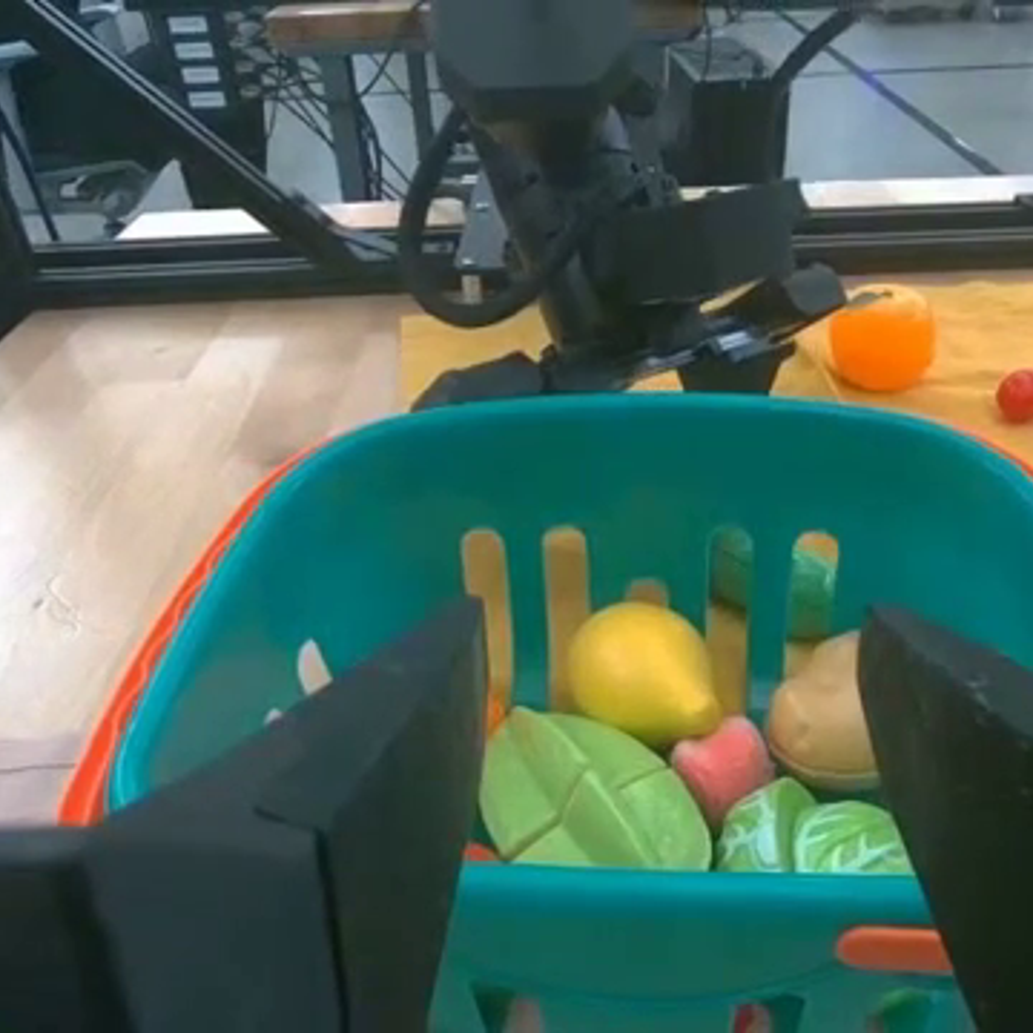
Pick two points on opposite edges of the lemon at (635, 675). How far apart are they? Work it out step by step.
Real span ≈ 4.3 cm
Endpoints: (573, 690), (710, 659)
Span in pixels = sqrt((710 - 573)^2 + (690 - 659)^2) = 140 px
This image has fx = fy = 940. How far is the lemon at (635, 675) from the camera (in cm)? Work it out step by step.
Depth = focal length * real span / span in pixels = 940 * 4.3 / 140 = 28.9 cm
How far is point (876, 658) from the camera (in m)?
0.102
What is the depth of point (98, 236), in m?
0.633
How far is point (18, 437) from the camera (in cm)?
46.7
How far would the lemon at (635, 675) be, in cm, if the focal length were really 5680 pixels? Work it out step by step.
Depth = focal length * real span / span in pixels = 5680 * 4.3 / 140 = 174.5 cm
